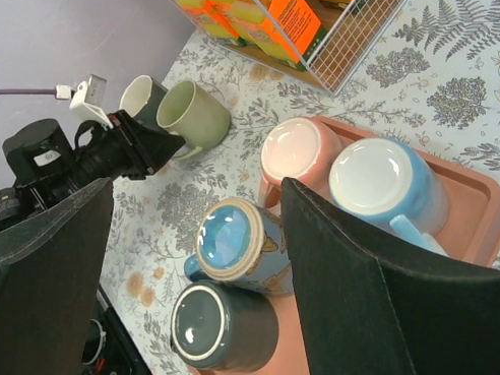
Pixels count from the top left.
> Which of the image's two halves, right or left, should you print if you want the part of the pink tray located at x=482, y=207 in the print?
Right
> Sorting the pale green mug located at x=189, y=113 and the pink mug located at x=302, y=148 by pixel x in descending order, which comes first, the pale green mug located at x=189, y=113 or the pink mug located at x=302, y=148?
The pink mug
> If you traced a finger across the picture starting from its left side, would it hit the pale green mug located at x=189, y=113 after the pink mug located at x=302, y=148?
No
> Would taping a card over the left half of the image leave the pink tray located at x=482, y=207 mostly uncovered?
Yes
